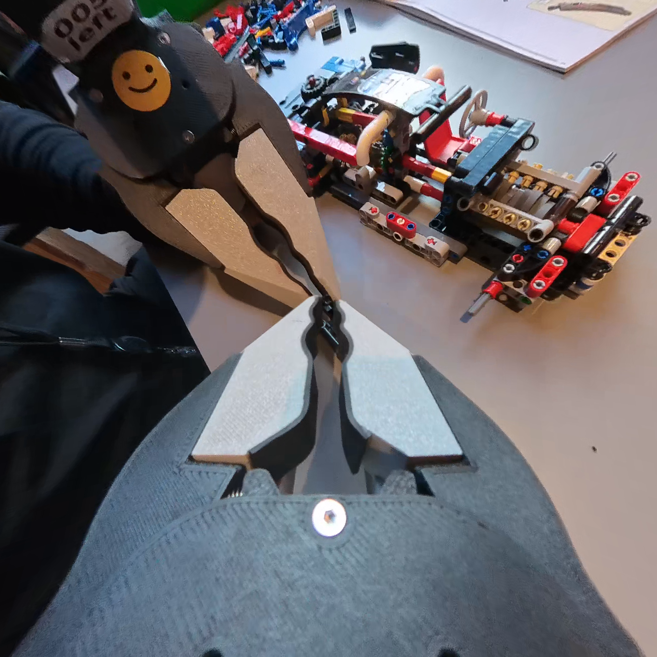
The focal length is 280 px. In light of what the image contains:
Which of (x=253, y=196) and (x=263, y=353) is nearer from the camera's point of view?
(x=263, y=353)

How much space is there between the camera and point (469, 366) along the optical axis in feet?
0.52

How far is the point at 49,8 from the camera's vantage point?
9.4 cm

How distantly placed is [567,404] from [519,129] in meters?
0.15

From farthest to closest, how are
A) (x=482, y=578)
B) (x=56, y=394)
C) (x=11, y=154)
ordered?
(x=11, y=154), (x=56, y=394), (x=482, y=578)

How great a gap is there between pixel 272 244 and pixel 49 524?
0.23 metres

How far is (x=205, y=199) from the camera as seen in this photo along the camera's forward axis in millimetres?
139

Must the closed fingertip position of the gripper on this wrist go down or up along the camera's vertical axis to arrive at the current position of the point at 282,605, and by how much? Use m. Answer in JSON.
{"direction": "down", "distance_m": 0.054}

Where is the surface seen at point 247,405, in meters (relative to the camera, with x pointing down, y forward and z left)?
(0.021, 0.077, 0.022)

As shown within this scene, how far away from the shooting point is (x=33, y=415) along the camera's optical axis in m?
0.17

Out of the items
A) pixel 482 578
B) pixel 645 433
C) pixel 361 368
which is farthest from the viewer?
pixel 645 433

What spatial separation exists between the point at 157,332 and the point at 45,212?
0.16 metres

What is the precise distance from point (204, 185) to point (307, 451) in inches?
5.94

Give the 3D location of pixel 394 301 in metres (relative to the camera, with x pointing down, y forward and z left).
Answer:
(-0.018, 0.186, -0.045)

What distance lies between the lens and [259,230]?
24.2cm

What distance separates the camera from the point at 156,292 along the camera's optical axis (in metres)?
0.37

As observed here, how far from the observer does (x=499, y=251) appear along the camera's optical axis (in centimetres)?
16.0

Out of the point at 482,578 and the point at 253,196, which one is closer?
the point at 482,578

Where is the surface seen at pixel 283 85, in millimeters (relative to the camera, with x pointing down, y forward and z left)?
(-279, 316, 52)

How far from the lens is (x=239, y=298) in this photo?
0.723ft

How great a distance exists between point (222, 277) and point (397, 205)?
0.504 feet

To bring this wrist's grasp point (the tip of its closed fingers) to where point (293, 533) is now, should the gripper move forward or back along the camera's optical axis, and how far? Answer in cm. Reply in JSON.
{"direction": "back", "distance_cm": 10.5}

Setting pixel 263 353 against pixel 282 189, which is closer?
pixel 263 353

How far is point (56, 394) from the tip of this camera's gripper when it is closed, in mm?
195

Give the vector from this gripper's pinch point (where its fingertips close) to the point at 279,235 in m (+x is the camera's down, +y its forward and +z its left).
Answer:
(-0.065, 0.083, 0.042)

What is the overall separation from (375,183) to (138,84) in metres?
0.15

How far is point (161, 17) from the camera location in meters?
0.13
